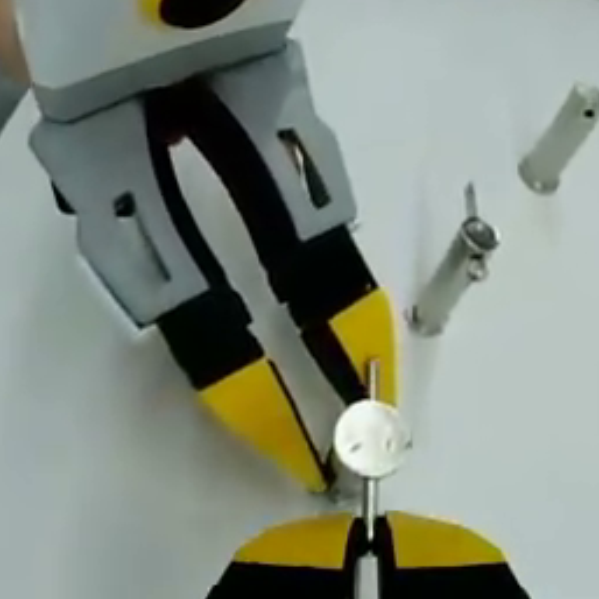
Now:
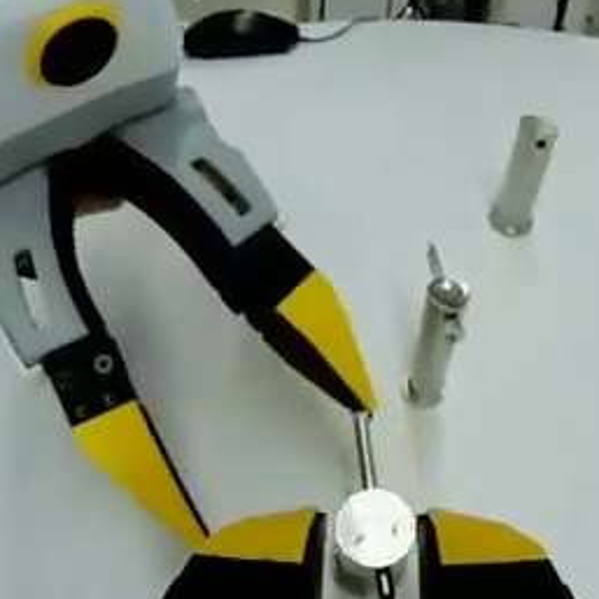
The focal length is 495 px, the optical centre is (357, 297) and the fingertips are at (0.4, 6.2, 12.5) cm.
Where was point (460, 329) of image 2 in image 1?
[483, 271]
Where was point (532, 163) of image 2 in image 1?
[574, 129]
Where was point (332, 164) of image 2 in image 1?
[381, 81]
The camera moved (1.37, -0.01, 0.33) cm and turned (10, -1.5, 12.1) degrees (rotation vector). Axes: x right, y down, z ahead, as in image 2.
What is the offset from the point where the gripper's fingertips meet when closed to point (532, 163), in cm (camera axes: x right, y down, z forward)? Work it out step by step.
Match in image 1: (574, 129)
Lens distortion: too large to triangulate
Depth by eye ≈ 22.3 cm
Right of the camera ≈ 8.4 cm
Down from the camera ≈ -6.5 cm
From the fingertips = (right, down, depth) - fingertips = (8.4, -6.5, 22.3) - (0.4, 6.2, 12.5) = (8.0, -12.7, 9.8) cm
If I closed now, would that point be between the fingertips? no
